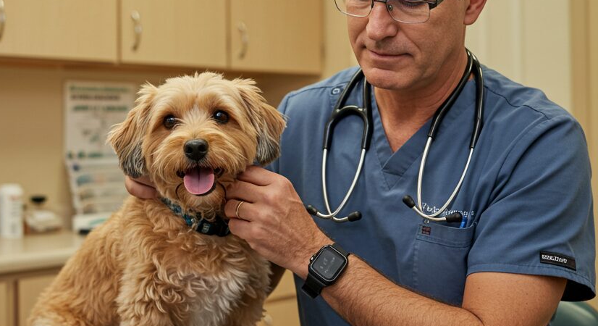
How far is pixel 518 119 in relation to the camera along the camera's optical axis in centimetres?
141

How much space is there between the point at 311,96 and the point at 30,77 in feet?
6.01

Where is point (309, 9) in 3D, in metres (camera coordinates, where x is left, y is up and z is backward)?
(-0.05, 0.70, -3.70)

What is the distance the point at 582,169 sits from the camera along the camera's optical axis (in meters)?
1.36

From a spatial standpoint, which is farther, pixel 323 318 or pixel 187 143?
pixel 323 318

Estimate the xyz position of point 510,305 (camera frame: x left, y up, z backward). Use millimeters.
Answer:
(-320, -216, -1254)

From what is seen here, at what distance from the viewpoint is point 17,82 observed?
3.11m

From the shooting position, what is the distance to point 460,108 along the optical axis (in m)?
1.49

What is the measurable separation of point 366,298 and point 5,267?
59.0 inches

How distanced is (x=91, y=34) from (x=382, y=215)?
173cm

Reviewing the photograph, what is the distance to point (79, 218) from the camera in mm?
3078

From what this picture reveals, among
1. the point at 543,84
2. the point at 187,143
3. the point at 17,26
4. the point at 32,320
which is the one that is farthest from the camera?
the point at 543,84

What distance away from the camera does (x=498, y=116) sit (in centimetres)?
144

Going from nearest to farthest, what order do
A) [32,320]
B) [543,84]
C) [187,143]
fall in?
[187,143]
[32,320]
[543,84]

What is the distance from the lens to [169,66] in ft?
10.7

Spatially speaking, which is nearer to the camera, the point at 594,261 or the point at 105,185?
the point at 594,261

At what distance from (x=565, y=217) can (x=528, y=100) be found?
0.24 meters

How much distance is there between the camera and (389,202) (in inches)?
58.5

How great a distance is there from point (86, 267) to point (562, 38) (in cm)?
232

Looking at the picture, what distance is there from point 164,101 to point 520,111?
0.61 metres

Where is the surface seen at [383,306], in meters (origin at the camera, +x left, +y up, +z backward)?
(-0.13, -0.22, -1.25)

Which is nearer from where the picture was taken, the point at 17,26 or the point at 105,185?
the point at 17,26

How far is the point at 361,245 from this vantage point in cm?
151
